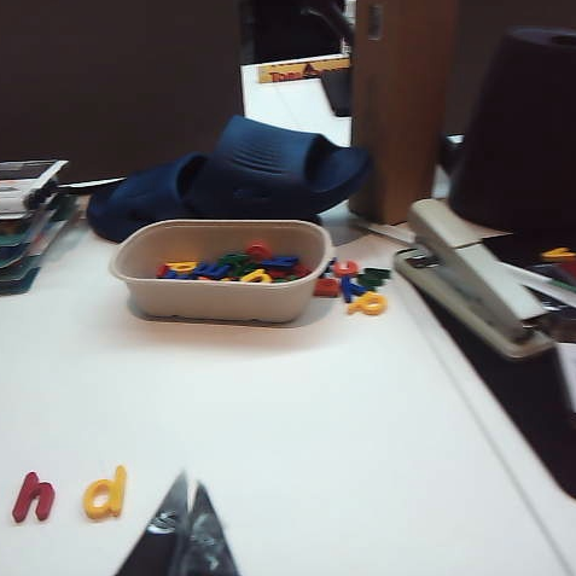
- Does the stapler near (x=470, y=275) sit on the left-hand side of the gripper in this picture? Write 1 for yes and 0 for no.
- 0
- find the forward offset of the beige tub near (x=222, y=271) from the fingertips along the approach axis
Reply in plain English.
- The approach-axis offset between the TCP and the beige tub near (x=222, y=271) is 15in.
- Compute the distance along the gripper's forward axis from the finger tips to the stapler near (x=470, y=275). Reply in plain English.
- The forward offset of the stapler near (x=470, y=275) from the gripper's fingertips along the approach axis is 12in.
